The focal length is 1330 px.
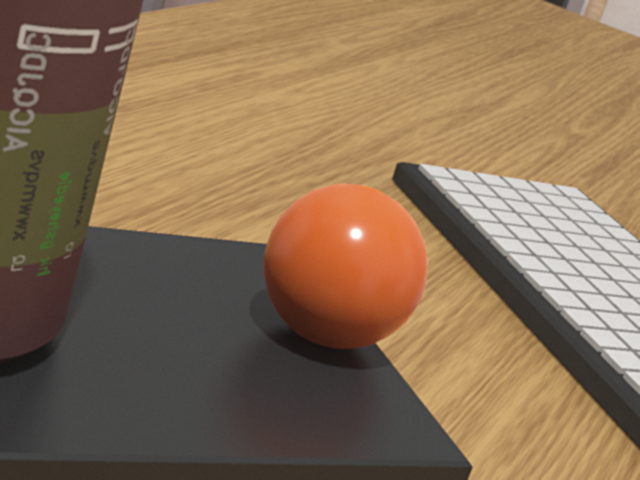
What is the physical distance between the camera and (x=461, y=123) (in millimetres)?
948

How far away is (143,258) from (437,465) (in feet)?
0.346

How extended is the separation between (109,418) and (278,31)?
77.7 centimetres

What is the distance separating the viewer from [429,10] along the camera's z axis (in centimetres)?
128.9

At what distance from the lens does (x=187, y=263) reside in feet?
1.224

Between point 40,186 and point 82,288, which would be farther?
point 82,288

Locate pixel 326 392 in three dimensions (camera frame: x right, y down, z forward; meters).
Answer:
(0.002, 0.038, 0.328)

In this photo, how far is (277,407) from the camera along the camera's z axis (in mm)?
314

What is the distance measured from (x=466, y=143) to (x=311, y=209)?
1.914ft

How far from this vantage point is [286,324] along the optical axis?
1.168ft

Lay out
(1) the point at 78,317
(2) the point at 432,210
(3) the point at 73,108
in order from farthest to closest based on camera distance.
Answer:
(2) the point at 432,210 > (1) the point at 78,317 > (3) the point at 73,108

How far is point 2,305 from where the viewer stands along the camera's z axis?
0.280m

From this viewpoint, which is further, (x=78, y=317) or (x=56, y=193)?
(x=78, y=317)

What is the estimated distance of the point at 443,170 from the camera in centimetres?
77.8

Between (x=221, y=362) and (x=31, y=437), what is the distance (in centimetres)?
6.4

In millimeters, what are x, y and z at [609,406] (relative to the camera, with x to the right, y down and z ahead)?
(126, 72, 579)

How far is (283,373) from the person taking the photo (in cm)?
33.0
